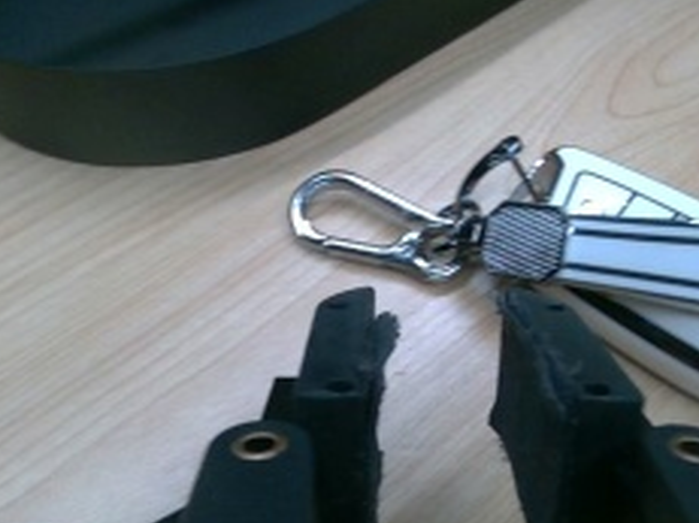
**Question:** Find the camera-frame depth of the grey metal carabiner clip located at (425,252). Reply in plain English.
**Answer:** I'd estimate 15.6 centimetres.

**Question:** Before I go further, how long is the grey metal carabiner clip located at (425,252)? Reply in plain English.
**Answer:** 4.5 centimetres.

